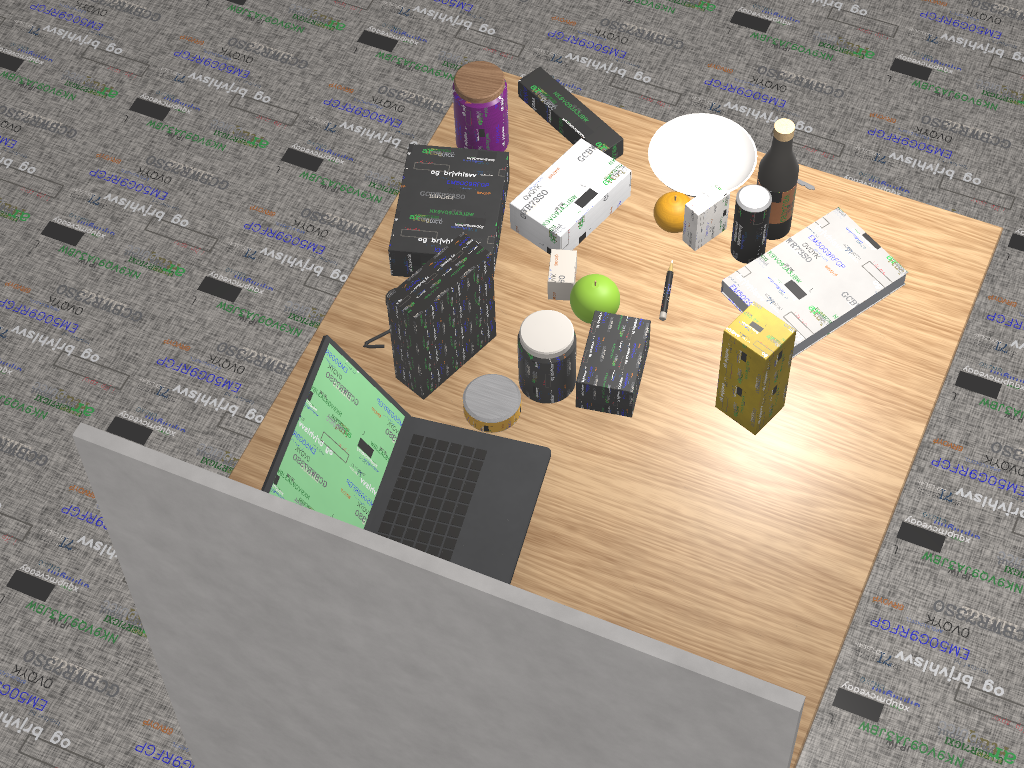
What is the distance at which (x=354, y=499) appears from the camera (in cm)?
287.5

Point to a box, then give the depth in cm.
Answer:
(706, 216), 311.4 cm

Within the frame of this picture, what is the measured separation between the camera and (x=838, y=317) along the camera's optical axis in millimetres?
3054

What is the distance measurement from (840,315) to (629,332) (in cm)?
32.2

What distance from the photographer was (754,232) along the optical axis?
10.111ft

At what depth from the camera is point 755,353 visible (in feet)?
9.270

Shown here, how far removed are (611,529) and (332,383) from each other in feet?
1.451

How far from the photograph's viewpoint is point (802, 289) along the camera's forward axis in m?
3.084

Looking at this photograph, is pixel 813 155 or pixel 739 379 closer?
pixel 739 379

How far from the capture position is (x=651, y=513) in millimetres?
2909

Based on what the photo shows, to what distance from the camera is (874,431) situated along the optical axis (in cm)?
297.7

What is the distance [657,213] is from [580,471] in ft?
1.495

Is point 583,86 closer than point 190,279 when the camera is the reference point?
No

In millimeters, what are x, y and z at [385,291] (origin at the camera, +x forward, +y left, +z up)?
(3136, 193, 141)

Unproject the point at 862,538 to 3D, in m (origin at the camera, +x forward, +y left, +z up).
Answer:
(2.879, -0.491, -0.216)

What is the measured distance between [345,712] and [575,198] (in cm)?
87.1

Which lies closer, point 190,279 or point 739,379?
point 739,379

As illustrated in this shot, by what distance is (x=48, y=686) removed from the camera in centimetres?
363.5
